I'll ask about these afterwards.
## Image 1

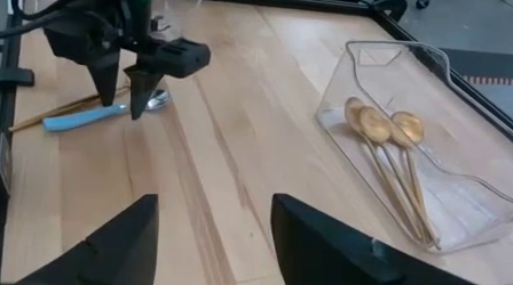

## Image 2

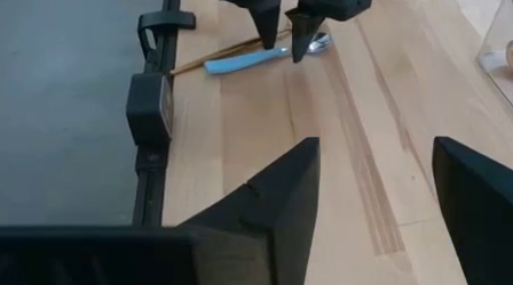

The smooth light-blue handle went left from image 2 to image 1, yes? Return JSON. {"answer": "yes"}
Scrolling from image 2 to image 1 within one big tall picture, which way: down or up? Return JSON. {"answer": "up"}
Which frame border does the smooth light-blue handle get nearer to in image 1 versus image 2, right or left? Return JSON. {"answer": "left"}
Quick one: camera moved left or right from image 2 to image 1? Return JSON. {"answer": "right"}
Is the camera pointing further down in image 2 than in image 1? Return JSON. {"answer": "yes"}
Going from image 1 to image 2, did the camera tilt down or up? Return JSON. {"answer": "down"}
